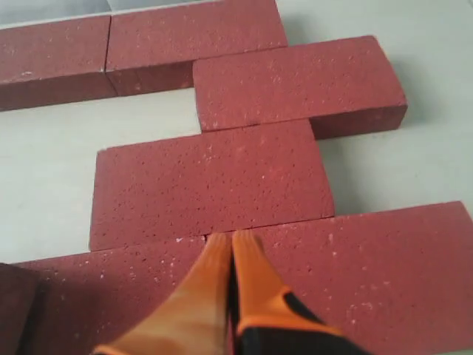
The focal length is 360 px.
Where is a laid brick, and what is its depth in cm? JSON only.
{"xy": [341, 84], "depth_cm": 42.4}
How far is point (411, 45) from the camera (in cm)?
51.9
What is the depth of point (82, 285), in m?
0.33
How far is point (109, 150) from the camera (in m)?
0.40
